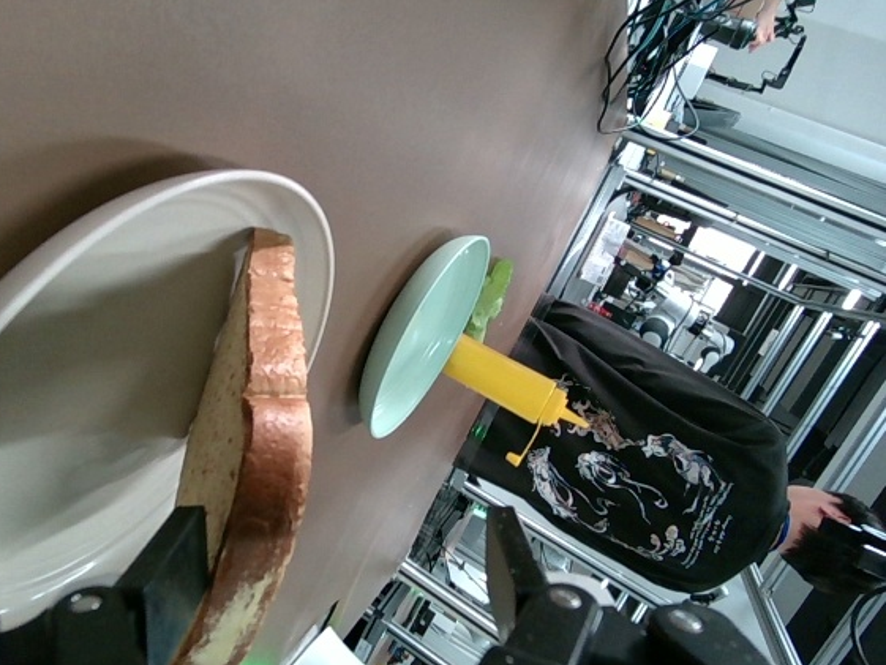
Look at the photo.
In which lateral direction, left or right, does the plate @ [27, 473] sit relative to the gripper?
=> The answer is left.
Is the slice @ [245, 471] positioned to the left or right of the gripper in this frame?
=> Should be left.
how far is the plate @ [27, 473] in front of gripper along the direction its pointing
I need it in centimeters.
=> It's 3.4 cm.
